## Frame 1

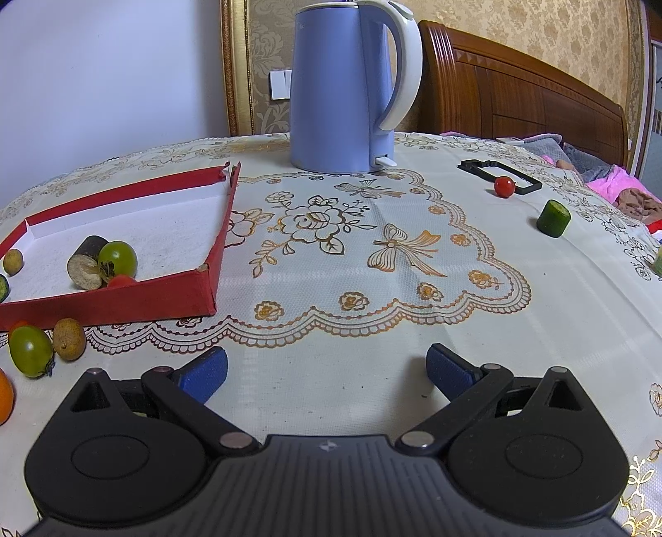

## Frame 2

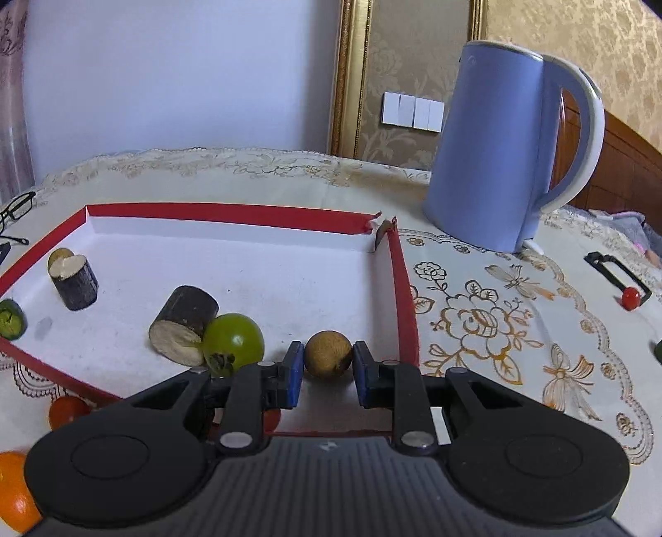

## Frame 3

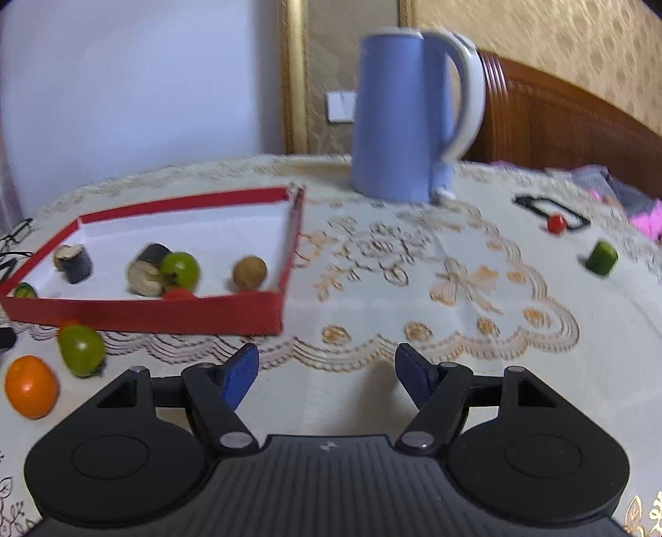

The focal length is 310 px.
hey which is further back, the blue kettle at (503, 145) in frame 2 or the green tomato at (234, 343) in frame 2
blue kettle

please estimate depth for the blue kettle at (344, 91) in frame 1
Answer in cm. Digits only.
31.2

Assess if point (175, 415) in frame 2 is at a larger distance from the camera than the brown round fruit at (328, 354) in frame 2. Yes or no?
no

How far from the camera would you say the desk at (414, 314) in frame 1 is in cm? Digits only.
17.7

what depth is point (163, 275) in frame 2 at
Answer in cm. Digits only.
21.7

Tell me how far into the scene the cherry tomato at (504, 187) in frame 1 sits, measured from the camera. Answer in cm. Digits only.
31.7

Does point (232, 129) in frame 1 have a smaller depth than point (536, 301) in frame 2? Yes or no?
no

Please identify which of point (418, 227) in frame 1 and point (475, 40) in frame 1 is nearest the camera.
point (418, 227) in frame 1

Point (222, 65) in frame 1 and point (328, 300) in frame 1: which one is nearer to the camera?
point (328, 300) in frame 1

